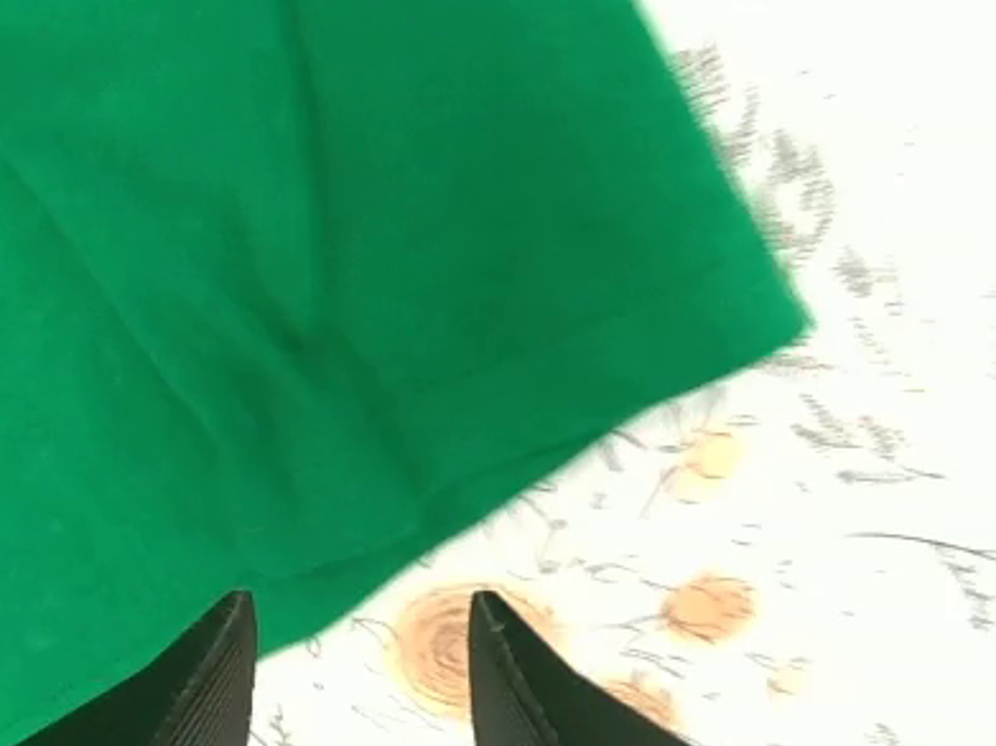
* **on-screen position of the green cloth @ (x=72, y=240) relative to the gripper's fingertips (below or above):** above
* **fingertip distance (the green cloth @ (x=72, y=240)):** 9.5 centimetres
